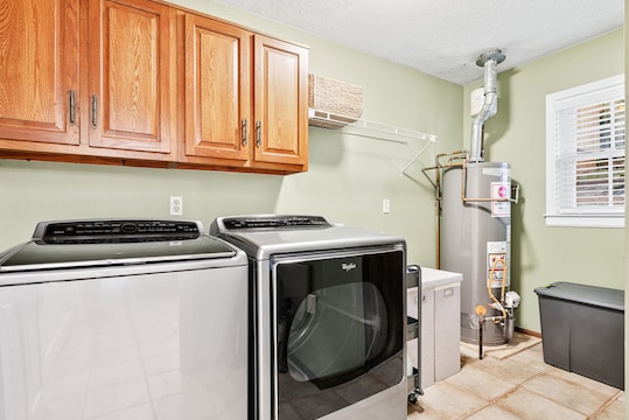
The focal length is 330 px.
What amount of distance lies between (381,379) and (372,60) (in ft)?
8.30

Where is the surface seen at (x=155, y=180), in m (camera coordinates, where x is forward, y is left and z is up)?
(1.90, 0.94, 0.17)

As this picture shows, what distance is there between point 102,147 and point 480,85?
11.5 ft

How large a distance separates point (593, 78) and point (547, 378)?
2.36 m

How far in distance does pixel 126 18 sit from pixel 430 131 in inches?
107

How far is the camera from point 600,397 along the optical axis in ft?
7.16

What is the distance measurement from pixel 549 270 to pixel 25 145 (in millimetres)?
3824

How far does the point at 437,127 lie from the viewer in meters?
3.42

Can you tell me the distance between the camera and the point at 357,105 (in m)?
2.44

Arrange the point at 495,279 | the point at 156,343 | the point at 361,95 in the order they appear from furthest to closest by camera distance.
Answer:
the point at 495,279, the point at 361,95, the point at 156,343

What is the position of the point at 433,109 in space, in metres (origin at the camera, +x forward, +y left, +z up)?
(3.39, -1.16, 0.99)

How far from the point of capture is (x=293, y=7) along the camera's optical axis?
2.26 meters

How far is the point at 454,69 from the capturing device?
329 cm

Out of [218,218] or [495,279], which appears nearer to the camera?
[218,218]

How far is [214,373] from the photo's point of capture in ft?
3.82

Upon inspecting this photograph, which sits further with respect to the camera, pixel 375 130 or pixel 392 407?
pixel 375 130

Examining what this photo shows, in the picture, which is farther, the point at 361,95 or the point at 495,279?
the point at 495,279

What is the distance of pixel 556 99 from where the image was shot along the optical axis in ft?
10.0

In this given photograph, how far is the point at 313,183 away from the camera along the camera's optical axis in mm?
2547

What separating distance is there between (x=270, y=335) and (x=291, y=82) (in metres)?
1.48

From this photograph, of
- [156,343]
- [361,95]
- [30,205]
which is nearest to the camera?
[156,343]

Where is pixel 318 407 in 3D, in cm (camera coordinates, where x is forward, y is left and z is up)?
(137, -1, -84)

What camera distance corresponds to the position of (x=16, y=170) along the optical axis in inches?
60.6
